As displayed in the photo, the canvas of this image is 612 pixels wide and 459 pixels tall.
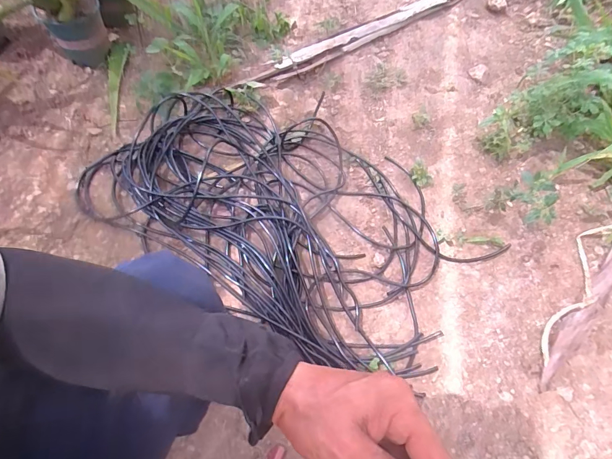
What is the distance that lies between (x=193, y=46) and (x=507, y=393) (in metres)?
0.94

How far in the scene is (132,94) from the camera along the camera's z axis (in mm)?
822

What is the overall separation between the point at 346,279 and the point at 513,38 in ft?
2.83

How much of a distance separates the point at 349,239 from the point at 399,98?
402 millimetres

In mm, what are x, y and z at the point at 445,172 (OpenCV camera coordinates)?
(310, -126, 842)

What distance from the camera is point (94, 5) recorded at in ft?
2.47

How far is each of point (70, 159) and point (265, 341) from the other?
0.72 meters

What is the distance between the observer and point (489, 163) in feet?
2.79

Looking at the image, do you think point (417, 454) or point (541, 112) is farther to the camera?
point (541, 112)

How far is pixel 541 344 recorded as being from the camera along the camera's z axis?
26.77 inches

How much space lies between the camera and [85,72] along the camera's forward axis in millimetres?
841

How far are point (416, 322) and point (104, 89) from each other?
2.618ft

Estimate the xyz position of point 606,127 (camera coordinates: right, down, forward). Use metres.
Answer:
(0.669, -0.228, 0.847)

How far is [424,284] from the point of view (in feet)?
2.42

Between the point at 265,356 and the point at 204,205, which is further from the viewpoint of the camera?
the point at 204,205

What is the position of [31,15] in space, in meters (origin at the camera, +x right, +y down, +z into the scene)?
(-0.637, -0.499, 0.883)

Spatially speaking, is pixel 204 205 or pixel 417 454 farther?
pixel 204 205

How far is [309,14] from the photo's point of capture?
1.01 metres

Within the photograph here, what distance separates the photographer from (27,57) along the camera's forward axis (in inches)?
33.16

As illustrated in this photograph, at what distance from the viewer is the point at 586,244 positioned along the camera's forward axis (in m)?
0.79

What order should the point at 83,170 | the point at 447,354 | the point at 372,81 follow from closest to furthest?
the point at 447,354, the point at 83,170, the point at 372,81

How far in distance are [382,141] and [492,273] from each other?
1.212ft

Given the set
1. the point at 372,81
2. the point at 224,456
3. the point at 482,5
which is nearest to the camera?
the point at 224,456
